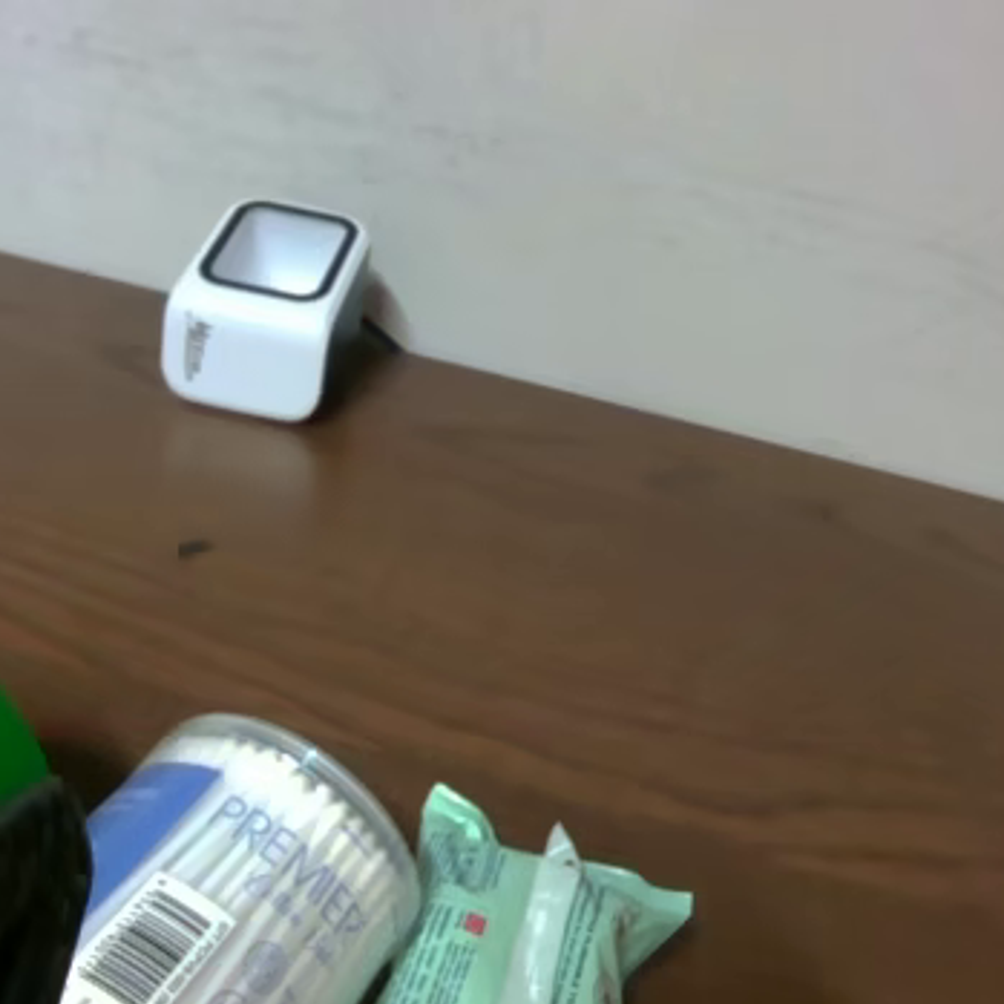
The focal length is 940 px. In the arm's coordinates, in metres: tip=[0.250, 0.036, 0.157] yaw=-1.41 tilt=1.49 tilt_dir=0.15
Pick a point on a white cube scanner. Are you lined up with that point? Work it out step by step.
White cube scanner: pixel (266, 306)
Spot straight below the gripper: below the picture
Gap right in the picture ≈ -0.136 m
Gap up in the picture ≈ 0.415 m
Picture right, in the arm's axes = (cos(yaw), sin(yaw)) = (cos(-1.41), sin(-1.41)) = (0.160, -0.987)
Picture up, in the arm's axes = (-sin(yaw), cos(yaw)) = (0.987, 0.160)
Move = gap right × picture right + gap up × picture up = -0.136 × (0.160, -0.987) + 0.415 × (0.987, 0.160) = (0.388, 0.201) m
New position = tip + move = (0.250, 0.036) + (0.388, 0.201) = (0.638, 0.237) m
Length of the move = √(0.388² + 0.201²) = 0.437 m
Lined up (within 0.02 m)? 0.437 ≥ 0.02, so no
